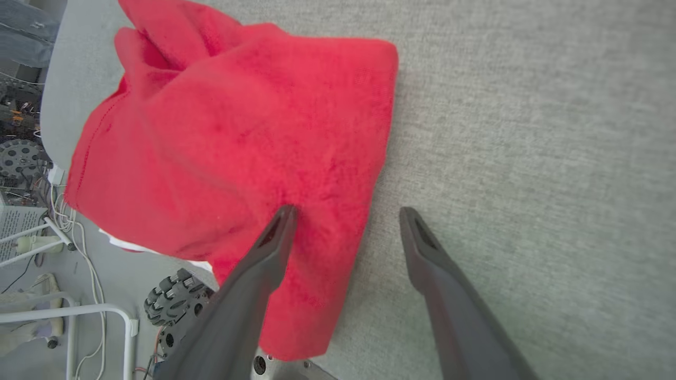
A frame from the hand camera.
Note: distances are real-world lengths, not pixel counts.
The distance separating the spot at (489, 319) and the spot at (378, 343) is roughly 0.074 m.
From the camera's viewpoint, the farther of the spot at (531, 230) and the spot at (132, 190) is the spot at (132, 190).
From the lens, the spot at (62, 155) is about 0.313 m away.
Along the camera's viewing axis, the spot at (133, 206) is 0.145 m out.
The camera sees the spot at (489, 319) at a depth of 0.061 m.
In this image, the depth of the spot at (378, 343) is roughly 0.121 m.
